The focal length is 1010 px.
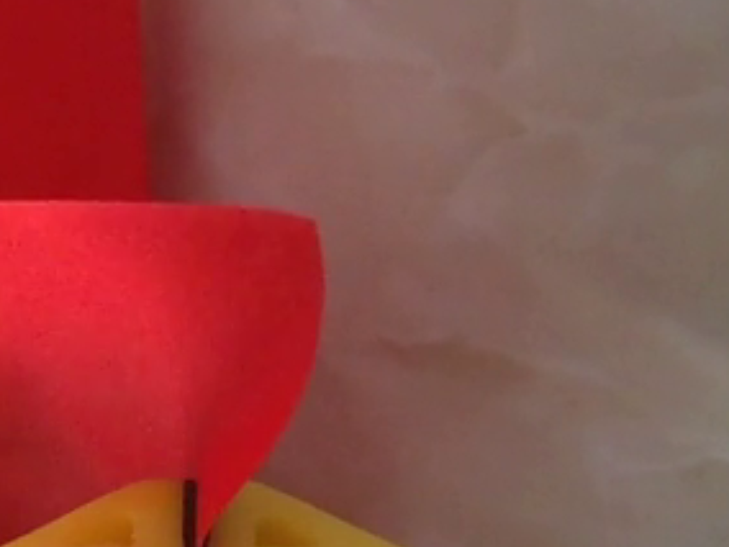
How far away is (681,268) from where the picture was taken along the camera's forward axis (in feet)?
0.367

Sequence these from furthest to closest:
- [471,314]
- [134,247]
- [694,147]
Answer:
[471,314] → [694,147] → [134,247]

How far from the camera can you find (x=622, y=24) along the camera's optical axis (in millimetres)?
105

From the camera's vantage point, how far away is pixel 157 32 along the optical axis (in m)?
0.144

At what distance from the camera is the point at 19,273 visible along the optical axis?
3.42 inches

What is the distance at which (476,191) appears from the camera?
0.123m

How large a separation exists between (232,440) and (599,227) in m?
0.050

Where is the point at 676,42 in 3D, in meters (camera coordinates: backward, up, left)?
(-0.103, 0.023, -0.030)

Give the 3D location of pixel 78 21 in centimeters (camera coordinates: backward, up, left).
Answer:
(-11.3, 2.9, 3.3)

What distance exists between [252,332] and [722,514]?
0.062 m

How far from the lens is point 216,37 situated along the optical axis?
5.43 inches

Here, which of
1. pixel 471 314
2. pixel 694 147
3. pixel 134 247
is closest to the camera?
pixel 134 247

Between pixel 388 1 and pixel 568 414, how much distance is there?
0.175 feet

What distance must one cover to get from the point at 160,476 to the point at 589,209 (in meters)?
0.054

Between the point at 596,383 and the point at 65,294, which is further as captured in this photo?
the point at 596,383

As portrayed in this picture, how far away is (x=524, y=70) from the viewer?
11.3cm

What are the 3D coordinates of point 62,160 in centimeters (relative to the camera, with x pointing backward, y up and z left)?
(-10.8, 1.2, 3.3)

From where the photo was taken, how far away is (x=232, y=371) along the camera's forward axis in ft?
0.289

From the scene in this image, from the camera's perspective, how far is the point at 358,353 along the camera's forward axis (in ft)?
0.473

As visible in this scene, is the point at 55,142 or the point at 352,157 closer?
the point at 55,142

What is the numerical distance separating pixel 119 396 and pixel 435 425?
0.057 meters
